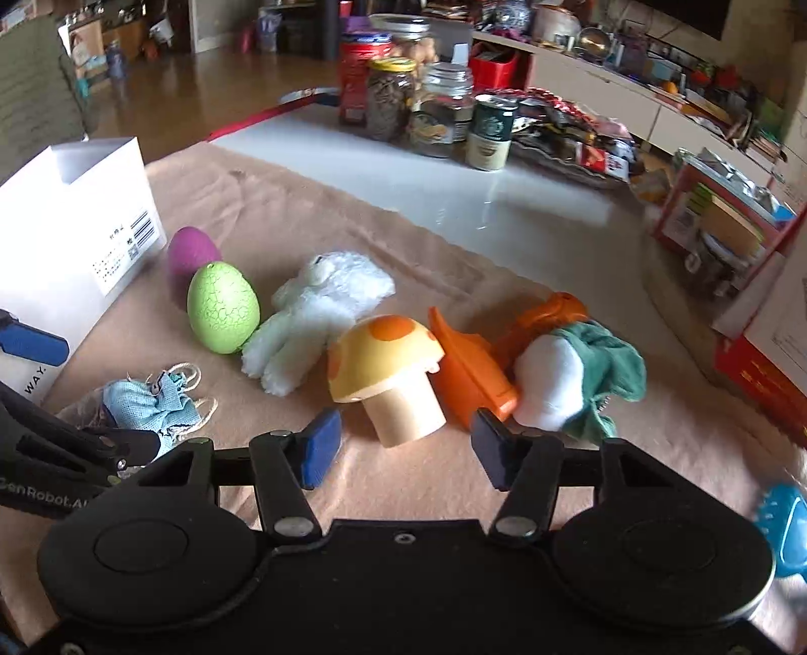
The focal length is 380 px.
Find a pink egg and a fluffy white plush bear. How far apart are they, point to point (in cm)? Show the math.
Pink egg: at (191, 249), depth ≈ 23.7 cm
Fluffy white plush bear: at (337, 287), depth ≈ 24.1 cm
Gap in the image plane ≈ 11.5 cm
Depth gap = 24.1 - 23.7 = 0.4 cm
Distance = sqrt(gap in the image plane^2 + depth gap^2) = sqrt(11.5^2 + 0.4^2) = 11.5 cm
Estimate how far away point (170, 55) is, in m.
3.19
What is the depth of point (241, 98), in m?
1.55
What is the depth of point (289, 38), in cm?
240.3
